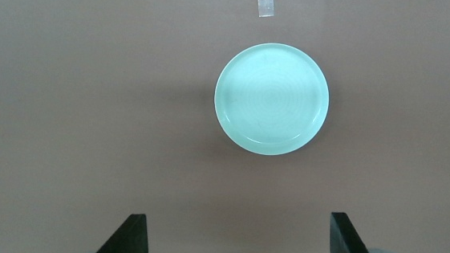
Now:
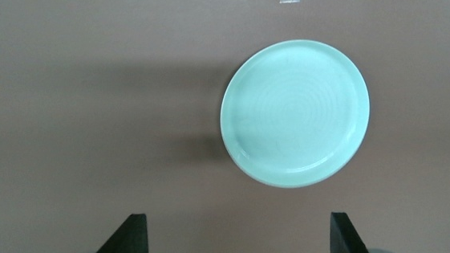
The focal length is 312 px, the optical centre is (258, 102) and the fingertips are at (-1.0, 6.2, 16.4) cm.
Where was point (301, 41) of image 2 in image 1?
[274, 44]
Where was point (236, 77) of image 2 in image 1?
[226, 69]
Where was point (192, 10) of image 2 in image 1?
[197, 23]
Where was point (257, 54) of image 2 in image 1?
[241, 52]
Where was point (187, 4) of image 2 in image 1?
[193, 18]
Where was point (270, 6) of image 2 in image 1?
[252, 19]
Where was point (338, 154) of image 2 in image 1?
[308, 131]
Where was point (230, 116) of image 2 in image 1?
[223, 98]
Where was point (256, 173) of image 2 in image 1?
[243, 143]
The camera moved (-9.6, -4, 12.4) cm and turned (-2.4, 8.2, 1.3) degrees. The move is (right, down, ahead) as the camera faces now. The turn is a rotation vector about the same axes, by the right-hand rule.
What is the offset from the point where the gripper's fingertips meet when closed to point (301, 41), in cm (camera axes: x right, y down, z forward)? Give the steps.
In image 1: (274, 44)
Lens distortion: small
Without the rotation = (274, 44) rotated by (2.4, -8.2, -1.3) degrees = (228, 30)
Shift in x = 228 - 301 = -73 px
Pixels from centre = 228 - 258 = -30 px
Depth = (focal length * move right - pixels from centre * move ahead) / shift = (312 * (-9.6) - (-30) * 12.4) / (-73) = (-2995.2 - (-372)) / (-73) = -2623.2 / (-73) = 35.9 cm
Right of the camera = (x - centre x) * depth / focal length = (301 - 258) * 35.9 / 312 = 4.9 cm
Down from the camera = (y - centre y) * depth / focal length = (41 - 102) * 35.9 / 312 = -7.0 cm
Offset = (right, down, depth) - fingertips = (4.9, -7.0, 35.9) - (-1.0, 6.2, 16.4) = (5.9, -13.2, 19.5) cm
Between the fingers? no
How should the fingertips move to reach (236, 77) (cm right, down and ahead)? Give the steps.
In image 1: (226, 69)
Lens distortion: small
Without the rotation = (226, 69) rotated by (2.4, -8.2, -1.3) degrees = (179, 56)
Shift in x = 179 - 236 = -57 px
Pixels from centre = 179 - 258 = -79 px
Depth = (focal length * move right - pixels from centre * move ahead) / shift = (312 * (-9.6) - (-79) * 12.4) / (-57) = (-2995.2 - (-979.6)) / (-57) = -2015.6 / (-57) = 35.4 cm
Right of the camera = (x - centre x) * depth / focal length = (236 - 258) * 35.4 / 312 = -2.5 cm
Down from the camera = (y - centre y) * depth / focal length = (77 - 102) * 35.4 / 312 = -2.8 cm
Offset = (right, down, depth) - fingertips = (-2.5, -2.8, 35.4) - (-1.0, 6.2, 16.4) = (-1.5, -9.0, 19.0) cm
Between the fingers? no
